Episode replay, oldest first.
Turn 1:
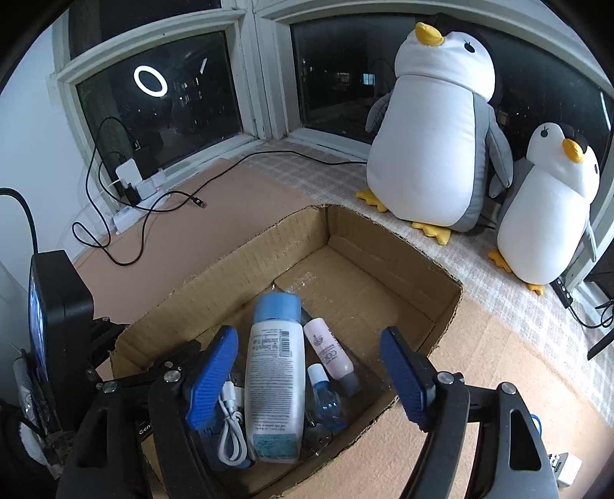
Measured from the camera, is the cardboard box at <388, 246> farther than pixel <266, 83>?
nope
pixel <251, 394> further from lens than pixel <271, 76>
nope
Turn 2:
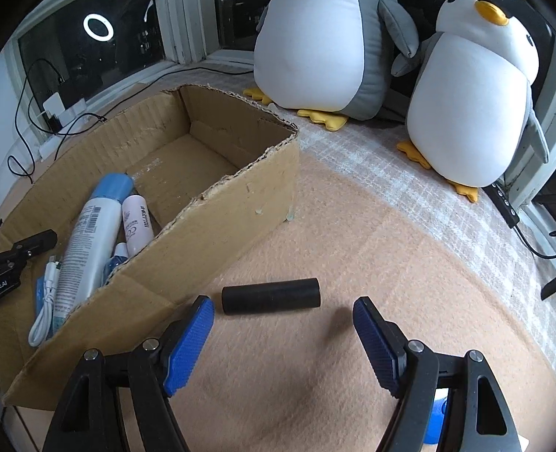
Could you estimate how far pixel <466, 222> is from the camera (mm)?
157
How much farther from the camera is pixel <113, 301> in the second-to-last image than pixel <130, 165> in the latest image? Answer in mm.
66
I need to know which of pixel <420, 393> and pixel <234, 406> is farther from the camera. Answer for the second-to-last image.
pixel <234, 406>
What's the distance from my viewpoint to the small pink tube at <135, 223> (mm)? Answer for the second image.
128
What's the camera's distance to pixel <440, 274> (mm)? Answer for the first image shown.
171
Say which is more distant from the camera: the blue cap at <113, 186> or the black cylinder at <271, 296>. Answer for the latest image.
blue cap
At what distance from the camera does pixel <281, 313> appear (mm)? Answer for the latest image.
121
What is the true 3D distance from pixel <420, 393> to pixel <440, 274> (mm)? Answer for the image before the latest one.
132
